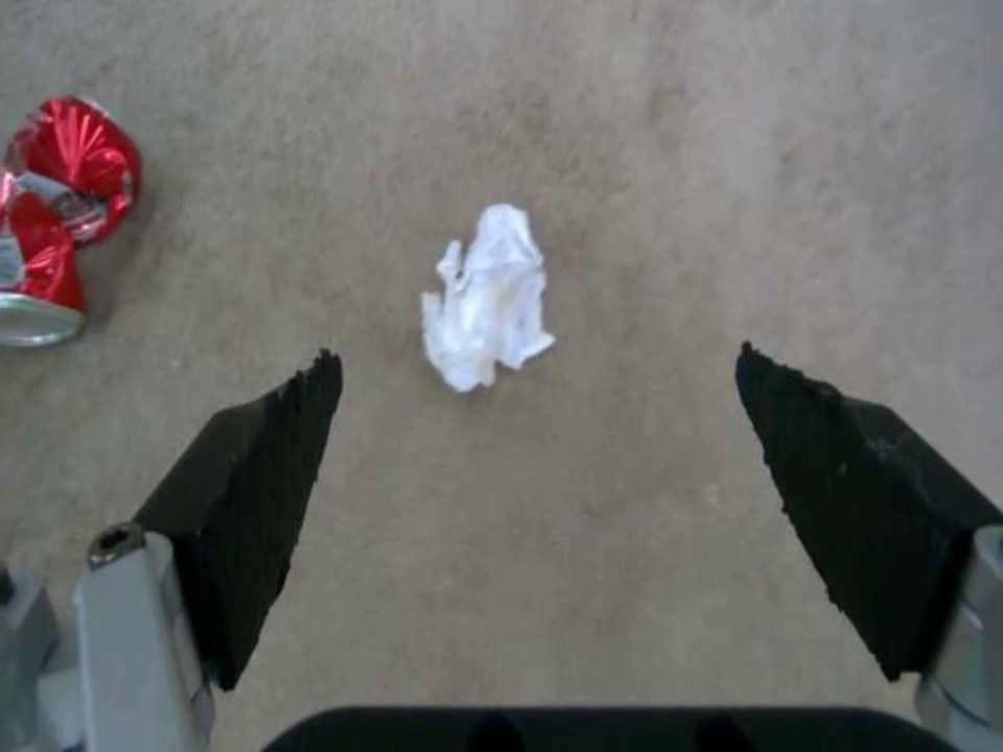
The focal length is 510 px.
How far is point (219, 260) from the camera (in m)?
0.37
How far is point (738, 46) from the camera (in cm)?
48.4
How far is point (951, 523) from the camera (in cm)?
7.2
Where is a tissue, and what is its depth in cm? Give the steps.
Position in the image: (489, 298)
Edge pixels: (420, 306), (544, 289)
Span in the image = sqrt((544 - 420)**2 + (306 - 289)**2) = 125 px
Physical span ~ 9.4 cm
Depth = focal length * physical span / span in the image = 510 * 9.4 / 125 = 38.4 cm
